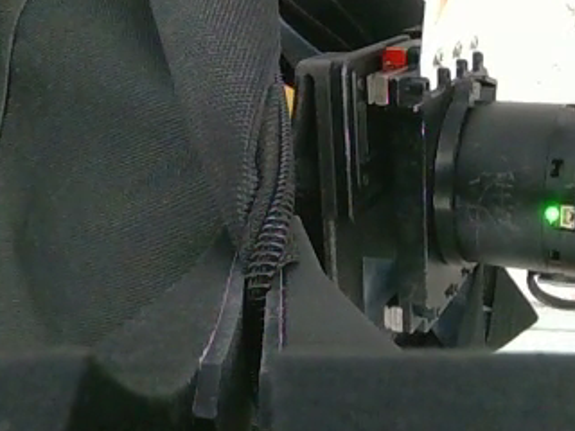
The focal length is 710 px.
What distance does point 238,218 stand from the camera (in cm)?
11.9

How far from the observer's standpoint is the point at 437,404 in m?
0.03

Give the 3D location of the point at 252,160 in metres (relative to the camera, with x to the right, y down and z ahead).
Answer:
(-0.006, -0.010, 0.124)

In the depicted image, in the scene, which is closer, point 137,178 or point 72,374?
point 72,374

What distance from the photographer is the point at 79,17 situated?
0.21 m

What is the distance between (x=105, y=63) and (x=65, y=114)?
2.0cm

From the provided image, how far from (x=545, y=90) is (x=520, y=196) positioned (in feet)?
0.64

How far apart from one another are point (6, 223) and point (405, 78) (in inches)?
5.20

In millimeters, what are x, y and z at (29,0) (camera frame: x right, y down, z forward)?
(-79, -66, 211)

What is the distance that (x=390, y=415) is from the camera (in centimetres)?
3.3

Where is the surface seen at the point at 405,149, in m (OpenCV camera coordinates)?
(0.034, -0.019, 0.205)

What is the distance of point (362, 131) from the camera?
200mm

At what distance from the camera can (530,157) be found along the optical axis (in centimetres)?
19.7

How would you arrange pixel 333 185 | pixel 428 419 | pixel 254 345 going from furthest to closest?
pixel 333 185 → pixel 254 345 → pixel 428 419

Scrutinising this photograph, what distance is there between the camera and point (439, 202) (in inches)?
8.29

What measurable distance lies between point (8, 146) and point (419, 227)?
0.13m

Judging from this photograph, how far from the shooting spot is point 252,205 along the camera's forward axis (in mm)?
121

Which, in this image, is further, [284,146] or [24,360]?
[284,146]

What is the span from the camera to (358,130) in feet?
0.65

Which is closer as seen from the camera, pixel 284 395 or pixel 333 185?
pixel 284 395

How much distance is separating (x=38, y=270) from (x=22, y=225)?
0.050 feet

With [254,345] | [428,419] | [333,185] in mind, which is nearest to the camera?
[428,419]
